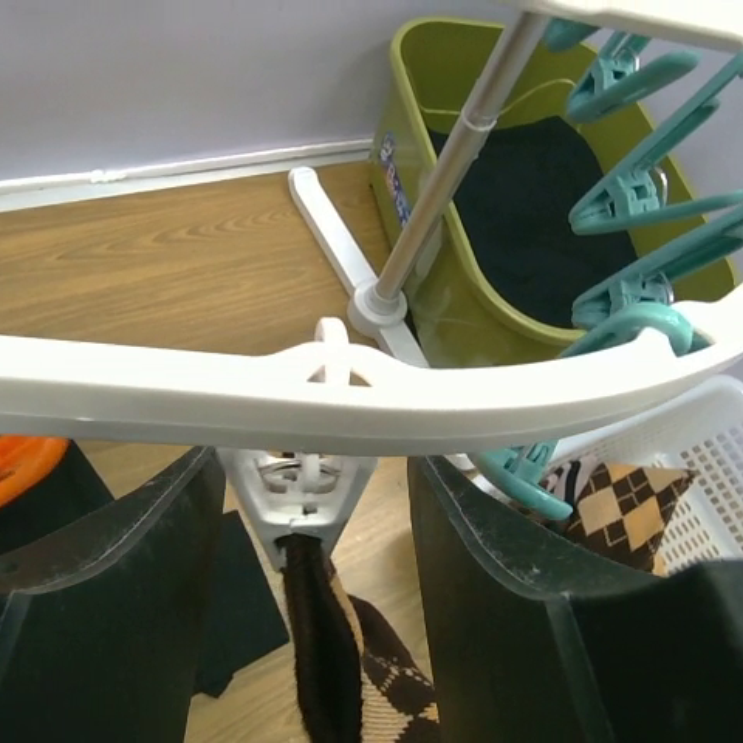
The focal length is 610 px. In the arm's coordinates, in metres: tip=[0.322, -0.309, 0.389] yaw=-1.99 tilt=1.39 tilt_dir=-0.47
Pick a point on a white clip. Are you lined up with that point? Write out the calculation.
White clip: at (299, 493)
Where the gripper would land, going straight down: (209, 633)
Error right in the image ~ -0.007 m, ignoring height (the point only appears right of the landing spot because of the viewpoint)
Error up in the image ~ -0.016 m, ignoring height (the point only appears above the landing spot because of the viewpoint)
Image right, in the arm's axes = (cos(yaw), sin(yaw)) = (cos(-1.99), sin(-1.99)) = (-0.407, -0.913)
Image up, in the arm's axes = (-sin(yaw), cos(yaw)) = (0.913, -0.407)
Move = error right * image right + error up * image up = -0.007 * (-0.407, -0.913) + (-0.016) * (0.913, -0.407) = (-0.012, 0.013) m
Goal = tip + move = (0.322, -0.309) + (-0.012, 0.013) = (0.310, -0.296) m
Length of the move = sqrt((-0.012)**2 + 0.013**2) = 0.018 m
Lined up (within 0.02 m)? 0.018 < 0.02, so yes
